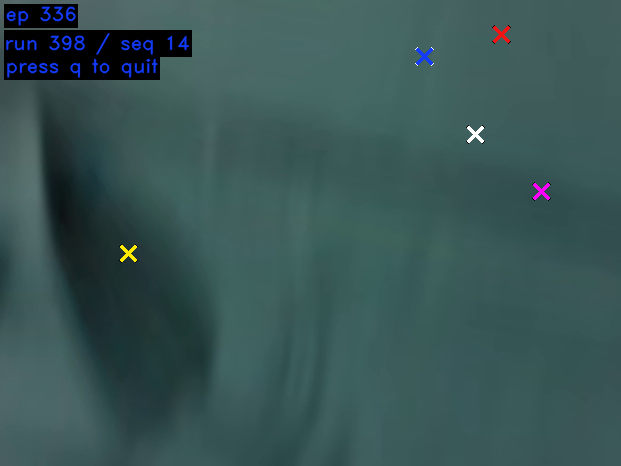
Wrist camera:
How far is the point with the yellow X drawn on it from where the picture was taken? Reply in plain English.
The depth is 374 mm.

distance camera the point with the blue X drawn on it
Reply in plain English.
About 328 mm from the camera.

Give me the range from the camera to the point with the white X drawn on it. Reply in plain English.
315 mm from the camera.

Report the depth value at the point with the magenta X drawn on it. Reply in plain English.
Depth: 304 mm.

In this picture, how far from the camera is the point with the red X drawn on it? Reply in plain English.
The point with the red X drawn on it sits about 317 mm away.

